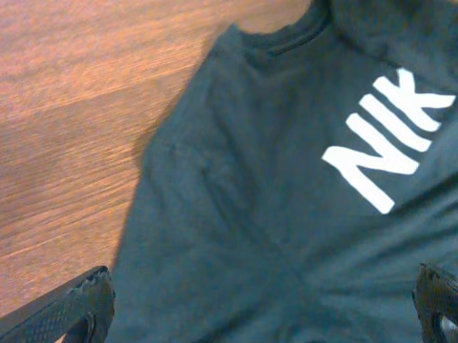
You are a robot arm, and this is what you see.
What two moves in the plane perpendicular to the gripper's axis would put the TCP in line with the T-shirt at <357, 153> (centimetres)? right 9.0 cm, down 4.5 cm
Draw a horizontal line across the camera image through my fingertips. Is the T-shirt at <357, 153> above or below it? above
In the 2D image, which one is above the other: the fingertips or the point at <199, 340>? the fingertips
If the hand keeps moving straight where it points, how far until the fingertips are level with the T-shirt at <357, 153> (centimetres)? 21.0 cm
